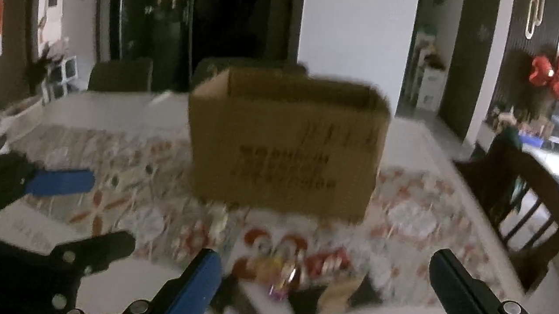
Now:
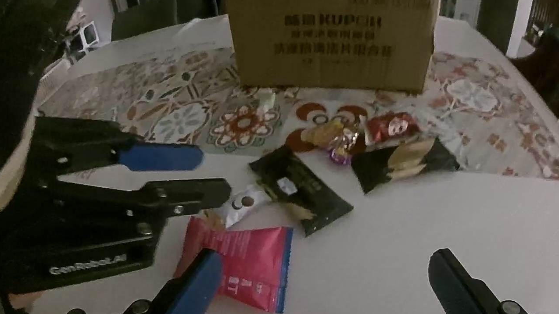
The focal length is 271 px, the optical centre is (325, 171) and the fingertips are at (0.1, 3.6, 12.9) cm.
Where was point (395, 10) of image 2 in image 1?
[342, 150]
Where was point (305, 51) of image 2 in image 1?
[256, 179]
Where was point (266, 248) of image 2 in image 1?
out of view
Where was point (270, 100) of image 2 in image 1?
[223, 221]
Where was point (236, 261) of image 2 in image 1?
out of view
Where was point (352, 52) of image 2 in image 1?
[300, 184]
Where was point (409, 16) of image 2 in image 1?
[354, 156]
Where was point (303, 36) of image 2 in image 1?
[255, 165]
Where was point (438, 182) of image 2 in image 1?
out of view
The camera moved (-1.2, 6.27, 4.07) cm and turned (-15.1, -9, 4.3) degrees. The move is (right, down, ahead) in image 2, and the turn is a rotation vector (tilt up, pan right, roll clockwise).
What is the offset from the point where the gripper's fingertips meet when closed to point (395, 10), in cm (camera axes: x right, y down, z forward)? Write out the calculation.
In image 1: (342, 150)
Lens distortion: too large to triangulate
Depth by eye ≈ 23.3 cm
Right of the camera ≈ 7.1 cm
Down from the camera ≈ -16.4 cm
From the fingertips = (right, down, depth) − fingertips = (7.1, -16.4, 23.3) − (0.1, 3.6, 12.9) = (7.0, -20.0, 10.4) cm
Would the fingertips close on that exact spot? no
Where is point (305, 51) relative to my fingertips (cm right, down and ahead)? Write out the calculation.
In image 1: (256, 179)
Lens distortion: too large to triangulate
Depth by eye ≈ 28.3 cm
Right of the camera ≈ -2.3 cm
Down from the camera ≈ -13.5 cm
From the fingertips = (right, down, depth) − fingertips = (-2.3, -13.5, 28.3) − (0.1, 3.6, 12.9) = (-2.4, -17.1, 15.4) cm
Would the fingertips close on that exact spot? no
